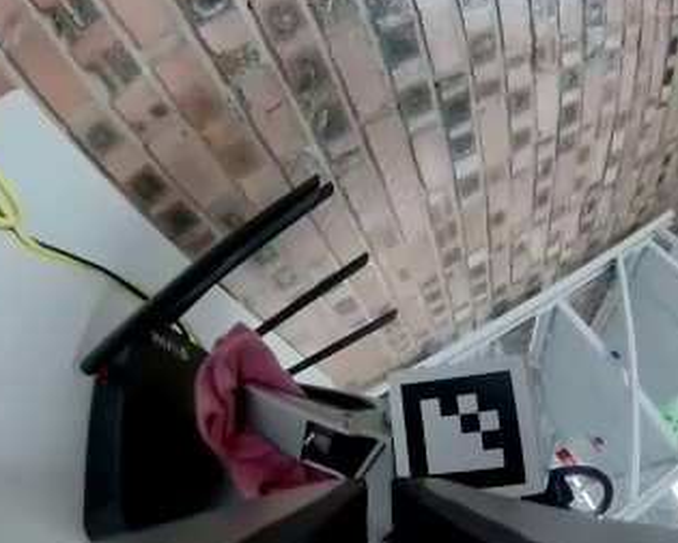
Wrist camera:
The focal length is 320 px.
the point at (638, 123) camera depth ... 22 inches
depth of the router at (130, 425) ... 7 inches
the point at (618, 335) distance to camera ... 45 inches
the router at (130, 425) distance from the point at (584, 460) ... 44 inches
which farther the point at (347, 261) or the point at (648, 289) ... The point at (648, 289)
more remote of the point at (584, 460) and the point at (493, 173) ... The point at (584, 460)
the point at (168, 149) range from camera ... 15 inches
the point at (638, 123) ↔ the point at (168, 149) distance ... 38 inches
